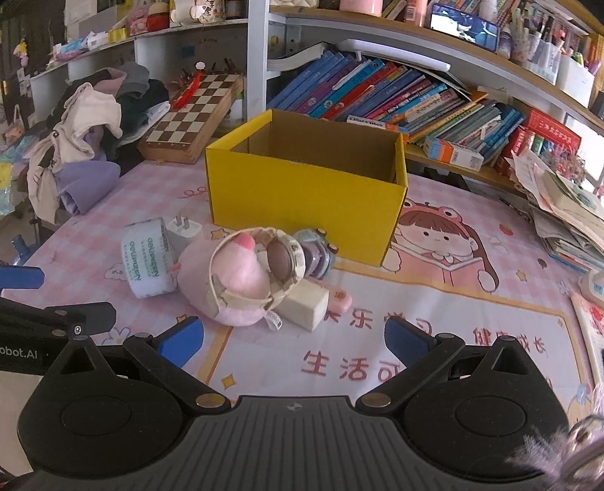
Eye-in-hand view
- Tell me which of pixel [246, 373] and pixel [189, 36] is more distant from the lens.
= pixel [189, 36]
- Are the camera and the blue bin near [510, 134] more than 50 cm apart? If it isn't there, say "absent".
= absent
- Which one's nearer, pixel [142, 203] or pixel [228, 88]?
= pixel [142, 203]
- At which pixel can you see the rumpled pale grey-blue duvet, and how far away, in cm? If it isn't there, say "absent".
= absent
- What's the distance from my viewpoint to the cream block near [306, 302]? Answer in cm. Just the number. If it isn't there, say "absent".
= 25.9
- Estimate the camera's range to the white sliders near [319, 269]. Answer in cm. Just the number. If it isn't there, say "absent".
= absent
